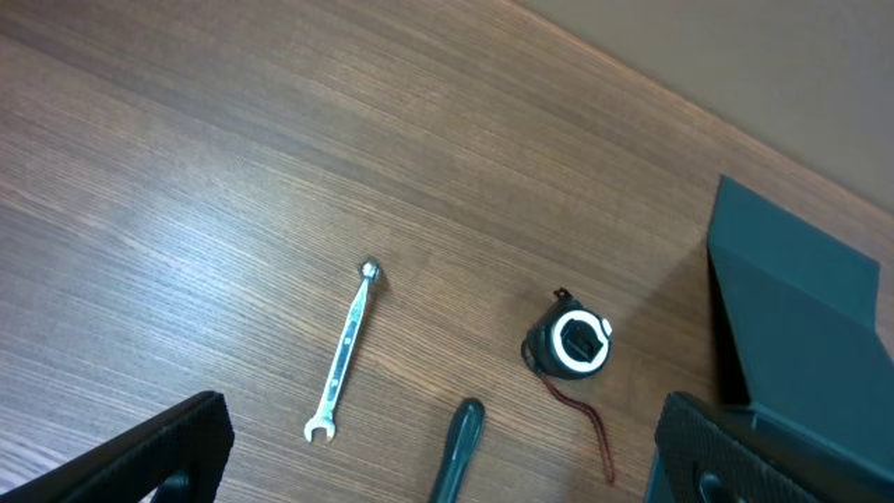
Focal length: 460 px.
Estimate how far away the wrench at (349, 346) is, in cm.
31.6
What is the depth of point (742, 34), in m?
0.401
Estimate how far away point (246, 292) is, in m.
0.319
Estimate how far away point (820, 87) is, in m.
0.416
